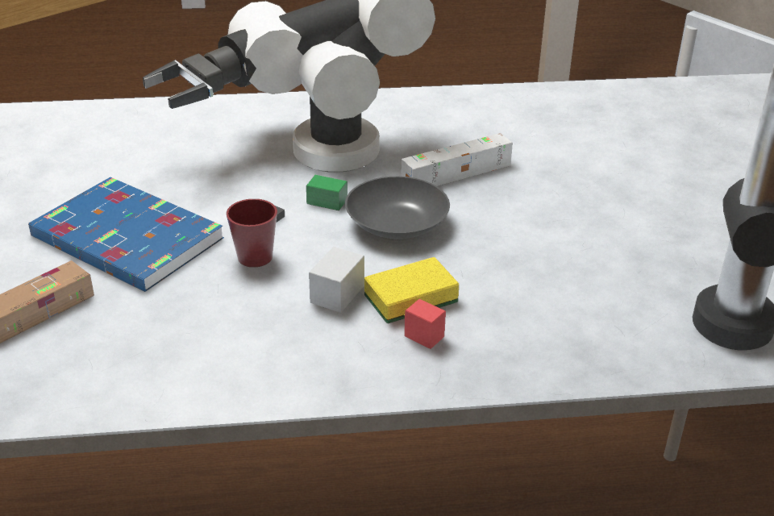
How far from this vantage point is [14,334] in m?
1.317

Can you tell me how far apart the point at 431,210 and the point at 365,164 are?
0.178m

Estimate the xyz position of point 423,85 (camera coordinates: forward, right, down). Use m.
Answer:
(3.901, 0.139, -0.656)

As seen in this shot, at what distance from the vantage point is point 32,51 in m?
4.102

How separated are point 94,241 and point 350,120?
44.7 cm

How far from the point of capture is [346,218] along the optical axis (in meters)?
1.552

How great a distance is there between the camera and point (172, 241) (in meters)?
1.459

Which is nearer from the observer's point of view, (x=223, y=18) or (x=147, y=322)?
(x=147, y=322)

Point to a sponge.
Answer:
[410,288]

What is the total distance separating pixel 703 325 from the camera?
1325 mm

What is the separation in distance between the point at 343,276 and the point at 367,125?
0.447 m

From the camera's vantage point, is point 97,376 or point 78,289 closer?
point 97,376

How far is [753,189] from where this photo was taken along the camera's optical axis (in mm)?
1212

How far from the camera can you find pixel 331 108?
159.7cm

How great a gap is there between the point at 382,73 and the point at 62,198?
2.516 meters

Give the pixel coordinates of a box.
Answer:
(336, 279)

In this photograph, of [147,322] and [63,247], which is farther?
[63,247]

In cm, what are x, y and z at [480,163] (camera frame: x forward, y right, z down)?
(164.8, 15.1, -15.2)

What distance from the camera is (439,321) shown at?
129.8 centimetres
